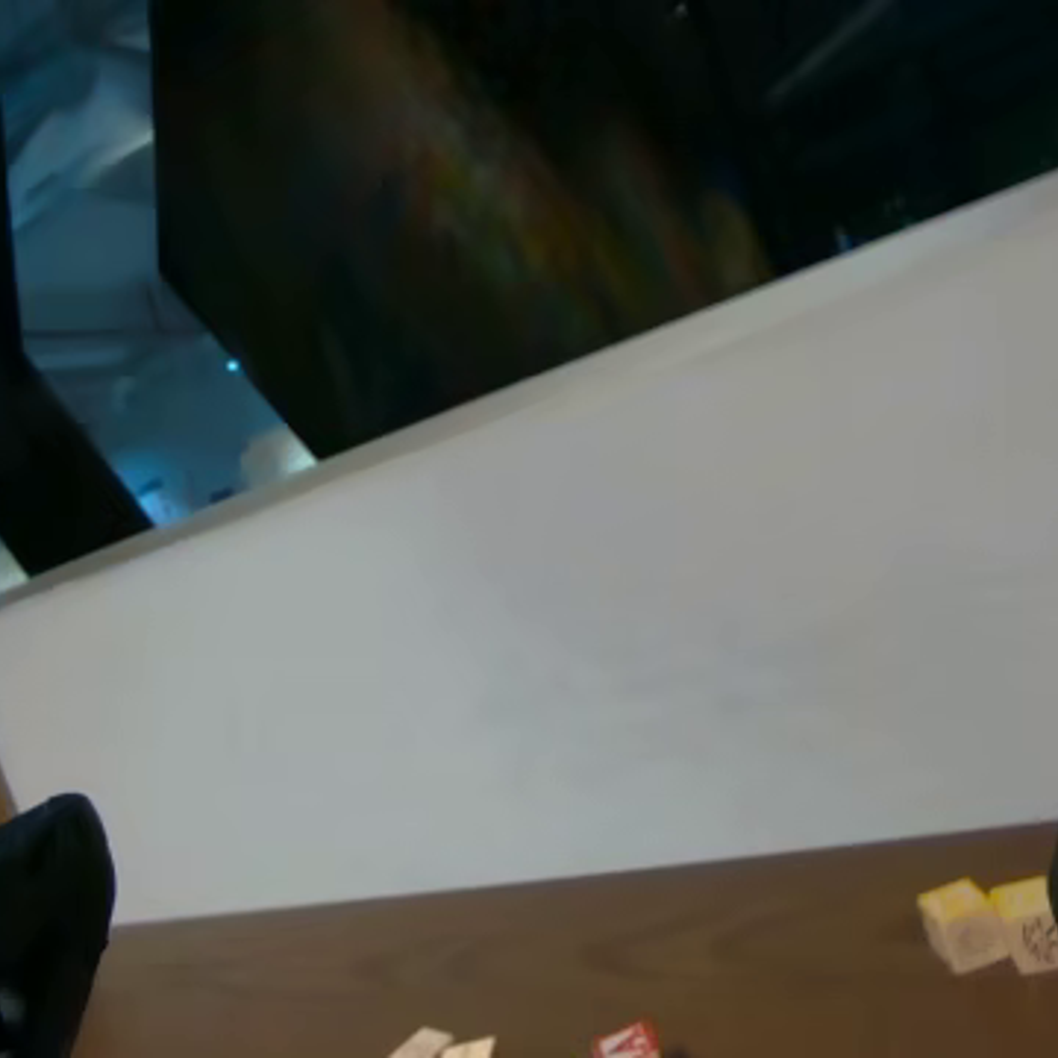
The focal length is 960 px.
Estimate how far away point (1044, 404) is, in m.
0.524
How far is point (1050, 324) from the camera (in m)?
0.515
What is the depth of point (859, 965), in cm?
51.0
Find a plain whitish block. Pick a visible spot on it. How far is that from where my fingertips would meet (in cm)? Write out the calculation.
Where the fingertips would meet: at (559, 875), depth: about 9.5 cm
Plain whitish block: at (959, 915), depth: about 46.9 cm
Ahead = object depth - fingertip depth = 46.9 - 9.5 = 37.4 cm
Right of the fingertips: about 19.7 cm
Down from the fingertips: about 15.8 cm
Distance = sqrt(ahead^2 + right^2 + down^2) = sqrt(37.4^2 + 19.7^2 + 15.8^2) = 45.1 cm
